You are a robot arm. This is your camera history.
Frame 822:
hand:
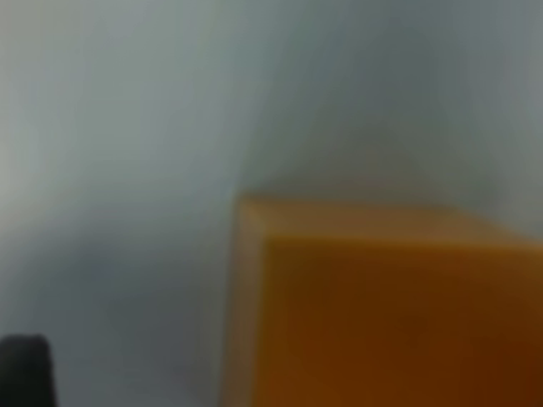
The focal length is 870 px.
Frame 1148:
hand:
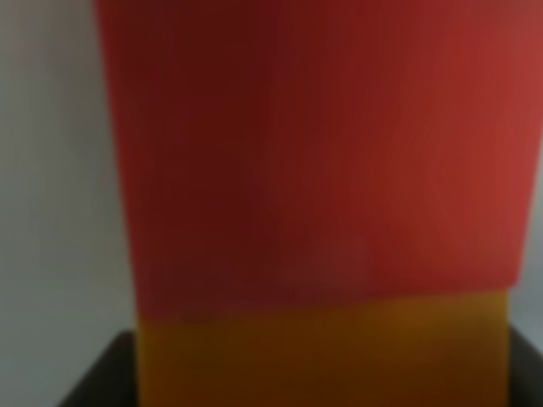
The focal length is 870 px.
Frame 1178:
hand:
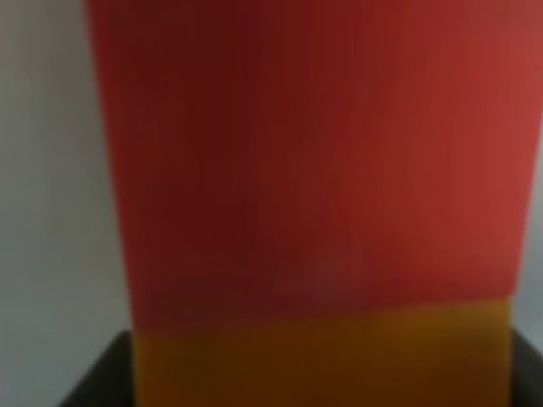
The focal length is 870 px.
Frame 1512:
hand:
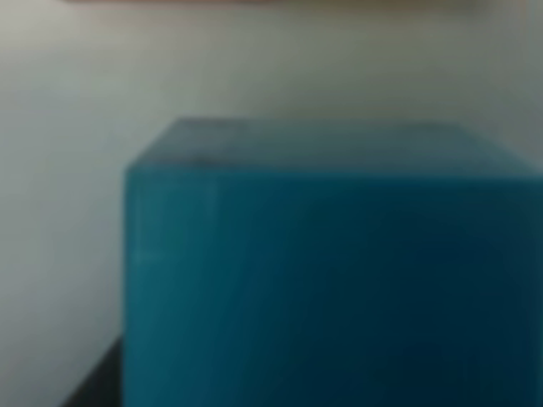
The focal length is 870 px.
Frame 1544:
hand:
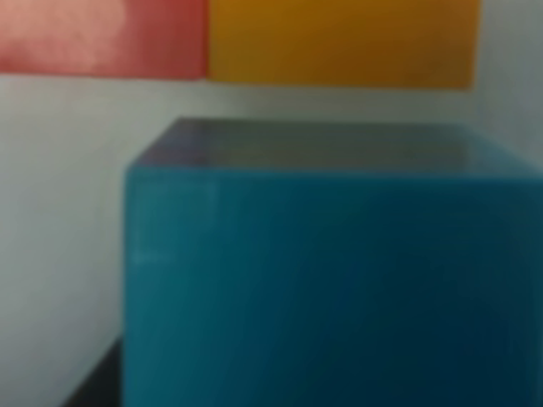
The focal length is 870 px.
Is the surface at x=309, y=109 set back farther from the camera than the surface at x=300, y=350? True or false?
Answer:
true
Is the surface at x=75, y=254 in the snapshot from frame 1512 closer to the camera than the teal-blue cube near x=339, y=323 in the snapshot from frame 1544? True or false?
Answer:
false
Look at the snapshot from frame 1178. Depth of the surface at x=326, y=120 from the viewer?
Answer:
8.4 cm
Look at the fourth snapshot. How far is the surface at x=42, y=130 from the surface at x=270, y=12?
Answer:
5.3 cm
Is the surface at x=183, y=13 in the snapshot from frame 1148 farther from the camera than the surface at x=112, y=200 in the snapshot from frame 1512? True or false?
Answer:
false
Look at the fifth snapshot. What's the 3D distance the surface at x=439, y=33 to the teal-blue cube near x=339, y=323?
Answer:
5.3 cm
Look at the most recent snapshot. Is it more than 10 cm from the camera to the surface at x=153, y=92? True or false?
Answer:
true
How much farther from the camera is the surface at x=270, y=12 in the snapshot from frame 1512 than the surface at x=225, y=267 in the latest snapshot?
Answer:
8.5 cm
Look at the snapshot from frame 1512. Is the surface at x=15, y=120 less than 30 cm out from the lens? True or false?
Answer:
true
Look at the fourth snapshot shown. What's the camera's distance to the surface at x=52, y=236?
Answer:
18.3 cm
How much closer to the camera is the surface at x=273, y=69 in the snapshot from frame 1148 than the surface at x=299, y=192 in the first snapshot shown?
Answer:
7.0 cm
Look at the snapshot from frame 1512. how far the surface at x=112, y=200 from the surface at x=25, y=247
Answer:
2.0 cm
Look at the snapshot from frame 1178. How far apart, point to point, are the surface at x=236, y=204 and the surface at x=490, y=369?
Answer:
3.9 cm
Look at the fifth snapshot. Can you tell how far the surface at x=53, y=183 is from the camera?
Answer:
16.6 cm
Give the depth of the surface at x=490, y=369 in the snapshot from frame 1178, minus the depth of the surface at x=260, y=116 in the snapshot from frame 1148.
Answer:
2.1 cm
